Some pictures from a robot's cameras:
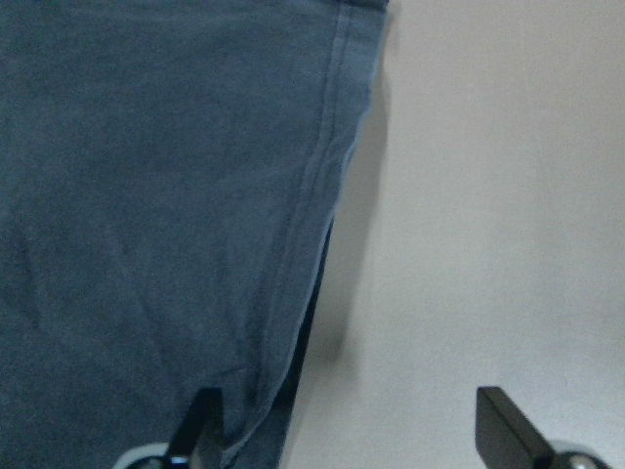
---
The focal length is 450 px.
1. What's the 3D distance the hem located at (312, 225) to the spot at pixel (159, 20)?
It's about 129 mm.
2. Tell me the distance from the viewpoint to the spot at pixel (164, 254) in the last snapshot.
182 mm or so.
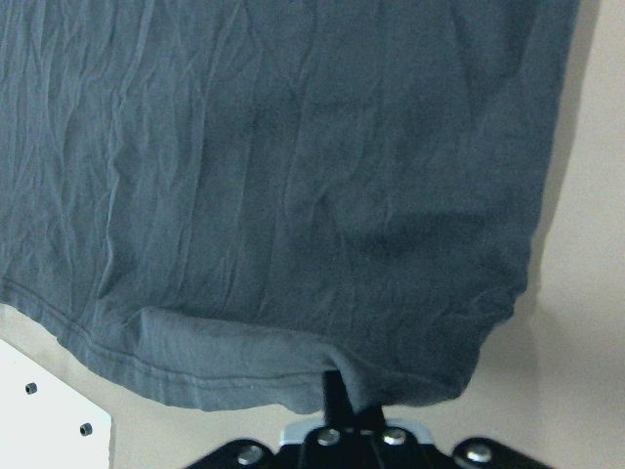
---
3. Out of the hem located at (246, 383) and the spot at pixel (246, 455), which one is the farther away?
I'd go with the hem located at (246, 383).
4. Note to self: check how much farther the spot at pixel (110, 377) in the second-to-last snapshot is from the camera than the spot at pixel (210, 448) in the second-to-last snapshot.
Depth difference is 42 mm.
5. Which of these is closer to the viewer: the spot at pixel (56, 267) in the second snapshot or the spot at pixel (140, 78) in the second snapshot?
I'd say the spot at pixel (140, 78) in the second snapshot.
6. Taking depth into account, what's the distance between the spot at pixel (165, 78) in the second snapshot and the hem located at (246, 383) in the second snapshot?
The distance is about 204 mm.
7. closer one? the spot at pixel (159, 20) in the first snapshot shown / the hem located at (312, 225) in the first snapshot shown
The hem located at (312, 225) in the first snapshot shown is the nearer one.
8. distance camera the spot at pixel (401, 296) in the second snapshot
Roughly 222 mm.
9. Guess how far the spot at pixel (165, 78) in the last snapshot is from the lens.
299 mm or so.
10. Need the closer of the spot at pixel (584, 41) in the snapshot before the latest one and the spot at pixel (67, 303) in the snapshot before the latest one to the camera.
The spot at pixel (67, 303) in the snapshot before the latest one.
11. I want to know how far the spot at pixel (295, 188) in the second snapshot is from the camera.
That's 248 mm.
